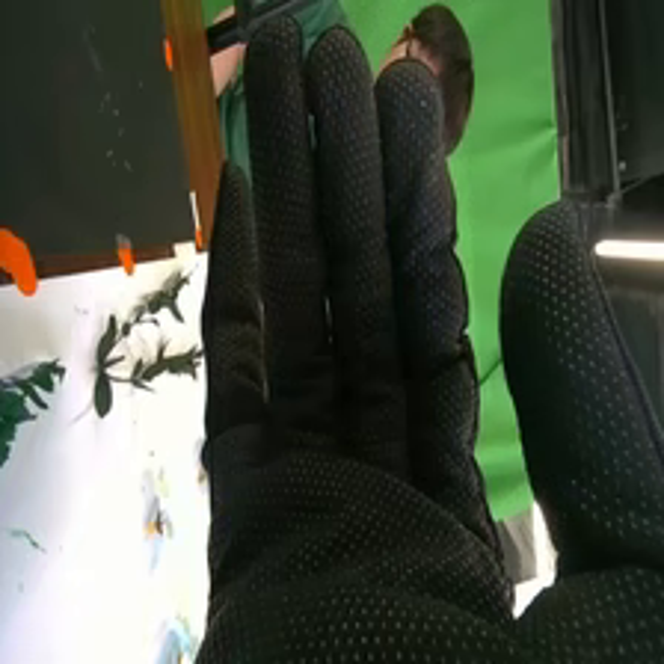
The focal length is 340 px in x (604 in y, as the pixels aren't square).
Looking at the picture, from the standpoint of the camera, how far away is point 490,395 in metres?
1.372

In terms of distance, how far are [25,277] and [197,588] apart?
189 mm

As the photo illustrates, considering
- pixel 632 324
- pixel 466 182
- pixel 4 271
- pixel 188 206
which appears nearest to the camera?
pixel 4 271

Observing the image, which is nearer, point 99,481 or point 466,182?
point 99,481

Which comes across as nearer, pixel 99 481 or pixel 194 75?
pixel 99 481

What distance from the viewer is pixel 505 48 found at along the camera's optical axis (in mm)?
1338

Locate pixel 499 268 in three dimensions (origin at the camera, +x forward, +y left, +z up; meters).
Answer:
(1.355, -0.667, 0.141)

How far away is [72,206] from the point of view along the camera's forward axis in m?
0.214

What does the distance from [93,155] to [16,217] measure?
0.066 meters

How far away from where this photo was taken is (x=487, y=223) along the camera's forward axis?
4.464 ft

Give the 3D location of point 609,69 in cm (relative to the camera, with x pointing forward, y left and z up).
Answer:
(201.9, -166.5, 89.0)

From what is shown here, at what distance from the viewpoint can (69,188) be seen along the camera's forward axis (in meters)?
0.213

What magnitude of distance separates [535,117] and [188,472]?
1.500 m

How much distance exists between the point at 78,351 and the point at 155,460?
77 millimetres

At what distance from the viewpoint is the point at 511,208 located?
4.421ft

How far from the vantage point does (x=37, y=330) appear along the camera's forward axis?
0.184 meters

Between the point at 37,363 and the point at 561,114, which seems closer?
the point at 37,363

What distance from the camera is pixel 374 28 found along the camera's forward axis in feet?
4.418

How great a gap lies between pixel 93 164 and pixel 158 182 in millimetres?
80

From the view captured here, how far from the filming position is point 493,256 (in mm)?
1359

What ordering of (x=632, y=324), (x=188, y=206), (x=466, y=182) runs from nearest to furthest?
(x=188, y=206), (x=466, y=182), (x=632, y=324)

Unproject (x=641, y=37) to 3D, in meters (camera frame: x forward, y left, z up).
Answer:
(1.821, -1.674, 0.899)

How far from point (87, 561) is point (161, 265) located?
151 millimetres
